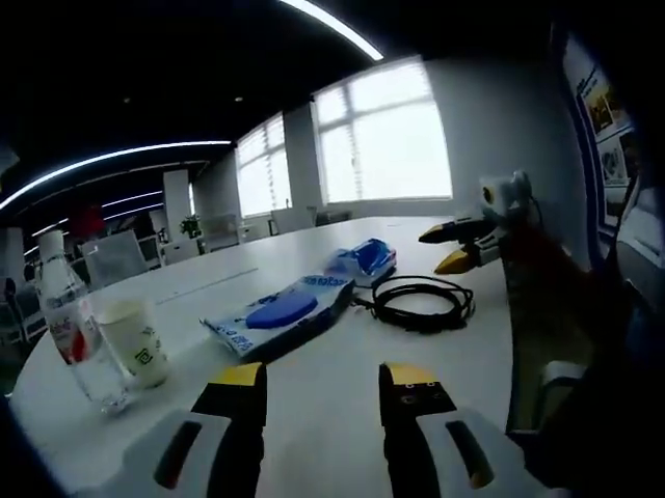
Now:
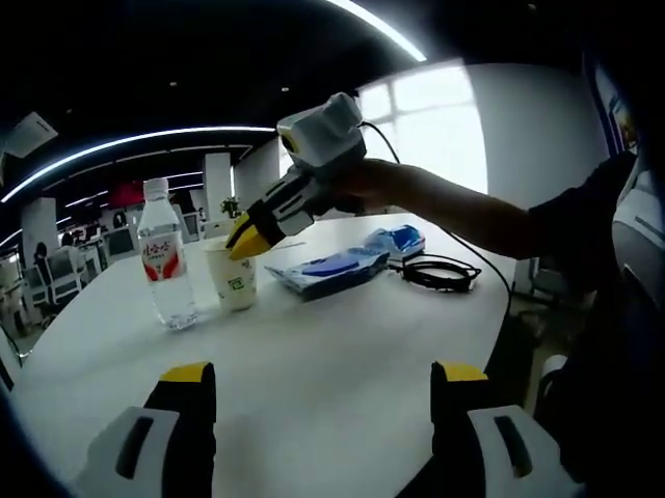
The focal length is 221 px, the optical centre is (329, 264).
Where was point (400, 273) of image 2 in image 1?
[371, 310]
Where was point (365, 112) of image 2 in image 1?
[321, 117]
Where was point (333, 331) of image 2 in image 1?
[284, 428]
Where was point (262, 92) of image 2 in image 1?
[216, 104]
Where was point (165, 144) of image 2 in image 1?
[123, 165]
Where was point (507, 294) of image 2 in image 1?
[509, 320]
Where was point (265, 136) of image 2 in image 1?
[221, 149]
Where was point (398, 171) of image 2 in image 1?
moved
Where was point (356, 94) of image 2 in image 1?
[312, 99]
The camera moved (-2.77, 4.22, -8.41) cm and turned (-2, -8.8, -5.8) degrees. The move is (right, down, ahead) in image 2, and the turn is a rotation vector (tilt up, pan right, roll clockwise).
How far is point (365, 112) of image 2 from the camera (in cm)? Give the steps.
Match in image 1: (321, 117)
Lens distortion: too large to triangulate
Depth ≈ 270.8 cm
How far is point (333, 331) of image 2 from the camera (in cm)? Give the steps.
Match in image 1: (284, 428)
Lens distortion: too large to triangulate
Depth ≈ 21.6 cm
